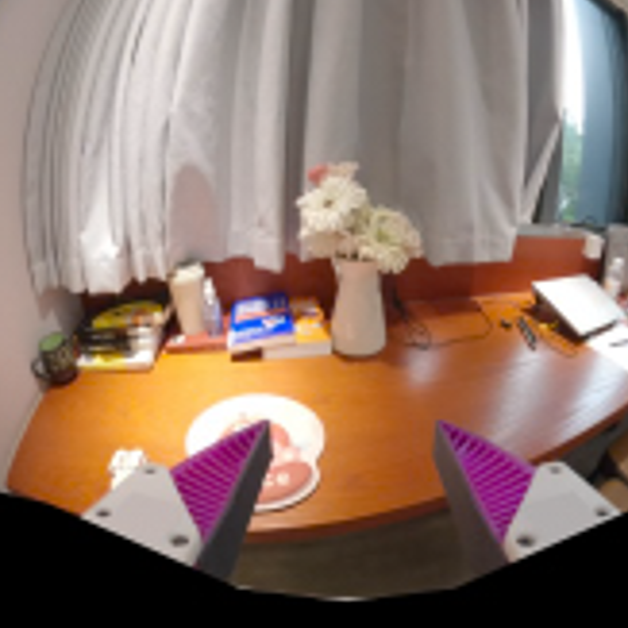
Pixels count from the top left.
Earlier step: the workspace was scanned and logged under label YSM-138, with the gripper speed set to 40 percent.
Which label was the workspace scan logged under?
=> The workspace scan was logged under label YSM-138.
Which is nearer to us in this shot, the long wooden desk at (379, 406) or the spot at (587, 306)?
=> The long wooden desk.
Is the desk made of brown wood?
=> Yes, the desk is brown wood.
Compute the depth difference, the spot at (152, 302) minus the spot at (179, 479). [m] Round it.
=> 0.67 meters.
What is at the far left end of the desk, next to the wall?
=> A dark mug
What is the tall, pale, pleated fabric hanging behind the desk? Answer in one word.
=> Curtain
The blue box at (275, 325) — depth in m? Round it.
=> 0.74 meters.
